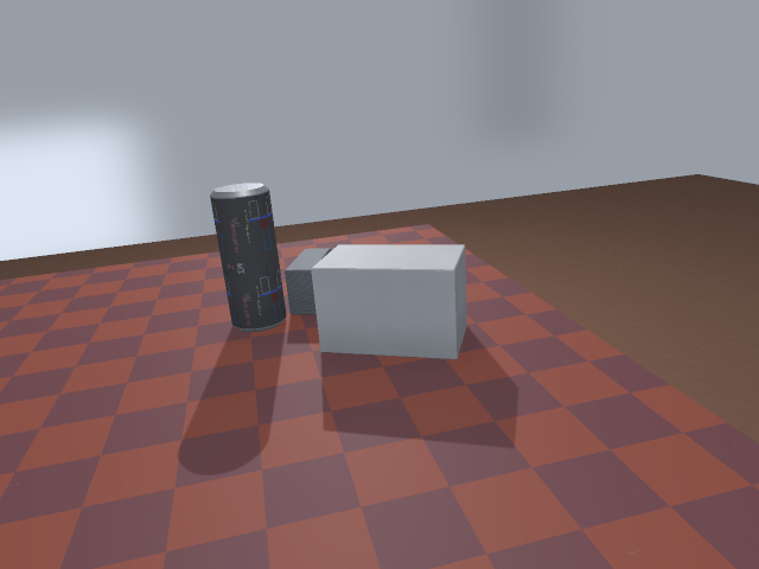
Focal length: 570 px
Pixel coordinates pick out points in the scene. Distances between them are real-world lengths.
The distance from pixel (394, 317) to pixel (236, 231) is 0.16m.
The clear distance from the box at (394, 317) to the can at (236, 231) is 0.06m.
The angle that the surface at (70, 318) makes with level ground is 0 degrees.
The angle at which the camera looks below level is 20 degrees.
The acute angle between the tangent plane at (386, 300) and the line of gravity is 0 degrees.
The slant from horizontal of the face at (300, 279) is 90 degrees.
